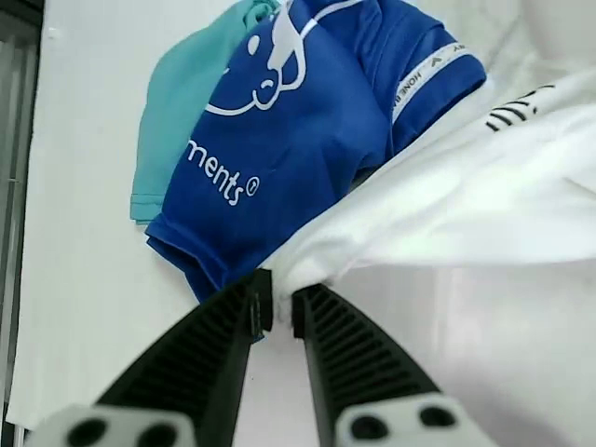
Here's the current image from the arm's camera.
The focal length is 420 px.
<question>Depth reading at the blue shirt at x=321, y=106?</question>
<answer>Roughly 214mm.</answer>
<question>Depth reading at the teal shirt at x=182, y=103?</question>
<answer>Roughly 295mm.</answer>
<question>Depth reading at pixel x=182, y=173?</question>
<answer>Roughly 294mm.</answer>
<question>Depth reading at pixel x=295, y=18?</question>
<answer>Roughly 224mm.</answer>
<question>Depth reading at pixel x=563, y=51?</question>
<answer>Roughly 214mm.</answer>
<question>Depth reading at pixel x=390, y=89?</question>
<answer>Roughly 233mm.</answer>
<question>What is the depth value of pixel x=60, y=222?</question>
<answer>I'd say 407mm.</answer>
